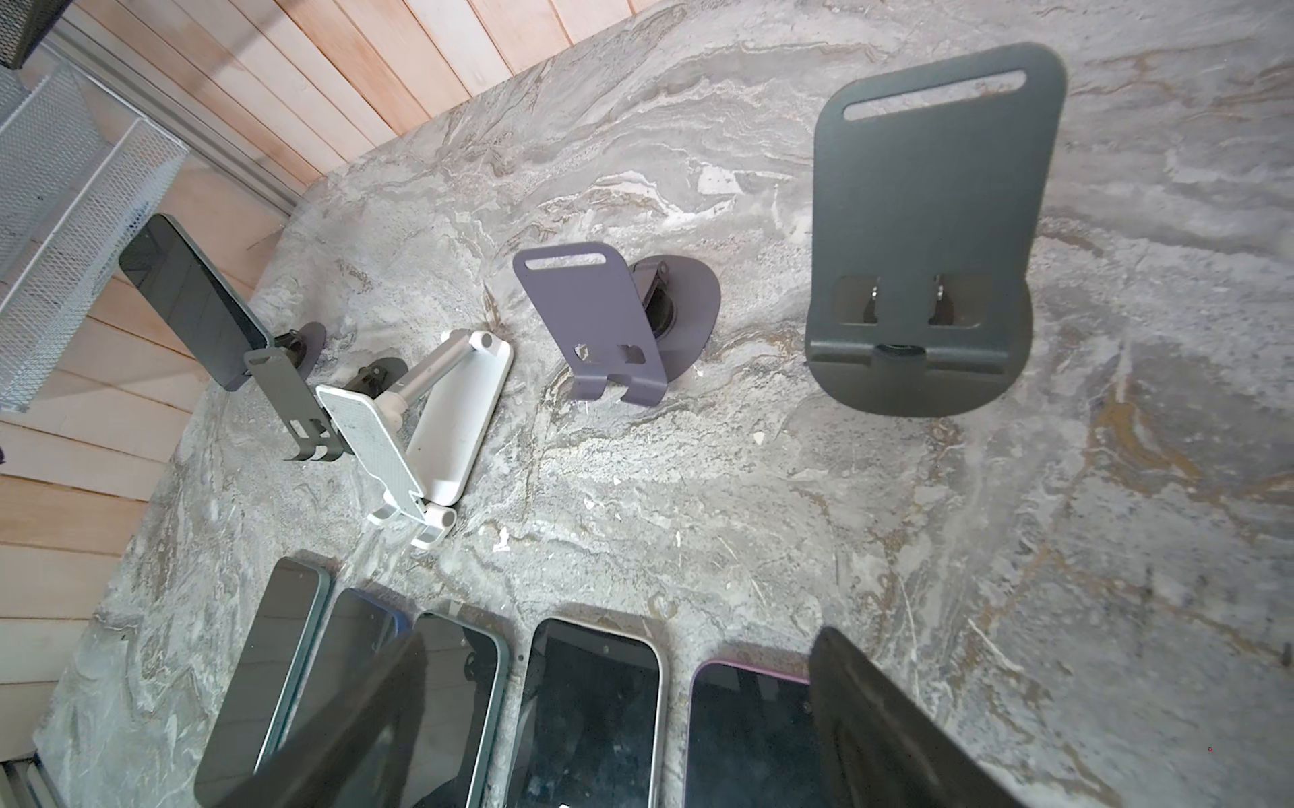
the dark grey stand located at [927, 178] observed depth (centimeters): 13.1
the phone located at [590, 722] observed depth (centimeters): 19.3
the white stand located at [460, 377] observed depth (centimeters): 32.4
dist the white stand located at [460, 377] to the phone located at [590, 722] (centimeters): 21.8
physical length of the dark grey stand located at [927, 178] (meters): 0.118
